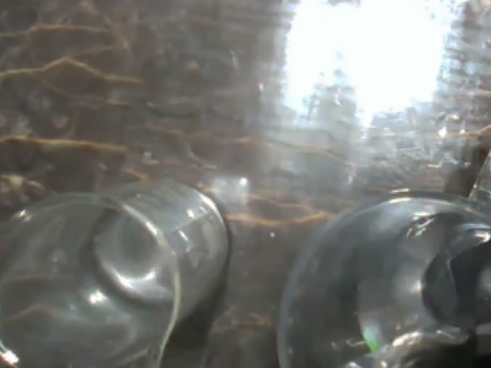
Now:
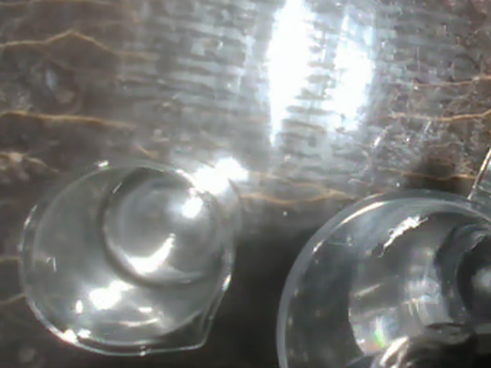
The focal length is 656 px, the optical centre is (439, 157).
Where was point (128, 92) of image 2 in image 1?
[119, 116]
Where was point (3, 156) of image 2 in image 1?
[5, 179]
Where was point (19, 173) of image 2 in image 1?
[20, 196]
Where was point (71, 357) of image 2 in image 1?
out of view
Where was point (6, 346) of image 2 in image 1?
hidden
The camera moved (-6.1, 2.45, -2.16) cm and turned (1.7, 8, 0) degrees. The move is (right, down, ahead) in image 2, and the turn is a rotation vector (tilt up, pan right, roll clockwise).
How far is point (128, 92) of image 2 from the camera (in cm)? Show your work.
Match in image 1: (119, 116)
Lens distortion: small
Corrected for the turn = (119, 116) rotated by (-1.7, -8, 0) degrees = (-3, 133)
Parallax in x = -3 - 128 = -131 px
Pixels from centre = -3 - 439 = -442 px
Depth = (focal length · move right - pixels from centre · move ahead) / parallax = (656 · (-6.1) - (-442) · (-2.16)) / (-131) = (-4001.6 - 954.72) / (-131) = -4956.32 / (-131) = 37.8 cm
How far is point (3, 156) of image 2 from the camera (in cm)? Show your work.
Match in image 1: (5, 179)
Lens distortion: small
Corrected for the turn = (5, 179) rotated by (-1.7, -8, 0) degrees = (-142, 202)
Parallax in x = -142 - 3 = -145 px
Pixels from centre = -142 - 439 = -581 px
Depth = (focal length · move right - pixels from centre · move ahead) / parallax = (656 · (-6.1) - (-581) · (-2.16)) / (-145) = (-4001.6 - 1254.96) / (-145) = -5256.56 / (-145) = 36.3 cm
